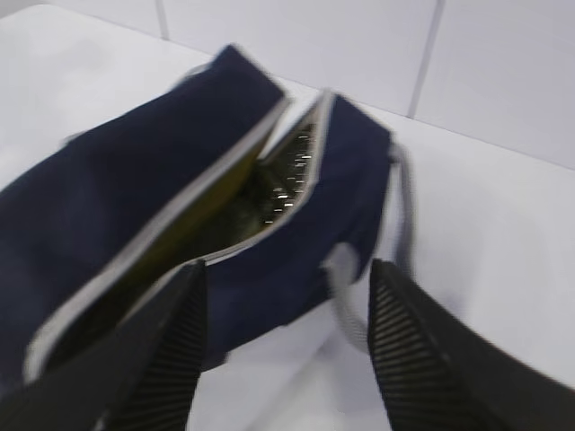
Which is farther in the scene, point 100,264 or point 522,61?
point 522,61

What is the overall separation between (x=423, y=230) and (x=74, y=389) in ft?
1.405

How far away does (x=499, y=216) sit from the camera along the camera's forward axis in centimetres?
47.5

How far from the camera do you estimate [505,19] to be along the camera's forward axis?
0.455 m

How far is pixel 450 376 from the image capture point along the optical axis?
69mm

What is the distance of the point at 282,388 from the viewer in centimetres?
33.6

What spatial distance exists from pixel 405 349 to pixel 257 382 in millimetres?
276

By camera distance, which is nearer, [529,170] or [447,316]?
[447,316]

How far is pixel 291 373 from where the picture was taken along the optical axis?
1.131 ft

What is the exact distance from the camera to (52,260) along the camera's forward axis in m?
0.180

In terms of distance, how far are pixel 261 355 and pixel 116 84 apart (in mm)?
466

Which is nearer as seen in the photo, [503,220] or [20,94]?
[503,220]

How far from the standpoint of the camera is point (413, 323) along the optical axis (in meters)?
0.087

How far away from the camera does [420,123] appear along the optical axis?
591 millimetres

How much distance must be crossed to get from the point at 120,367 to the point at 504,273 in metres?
0.423

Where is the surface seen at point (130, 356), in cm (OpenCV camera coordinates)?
(-2.7, 2.7, 7.5)

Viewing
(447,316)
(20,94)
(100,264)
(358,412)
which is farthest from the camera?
(20,94)

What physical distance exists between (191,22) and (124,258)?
1.953 ft

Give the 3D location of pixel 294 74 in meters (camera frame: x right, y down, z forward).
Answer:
(0.007, -0.184, 0.654)

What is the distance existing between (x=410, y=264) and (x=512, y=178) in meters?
0.195

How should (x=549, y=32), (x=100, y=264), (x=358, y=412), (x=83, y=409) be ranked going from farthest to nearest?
(x=549, y=32) → (x=358, y=412) → (x=100, y=264) → (x=83, y=409)

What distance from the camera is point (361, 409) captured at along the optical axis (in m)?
0.328

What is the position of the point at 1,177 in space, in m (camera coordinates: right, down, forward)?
(-0.317, -0.024, 0.488)
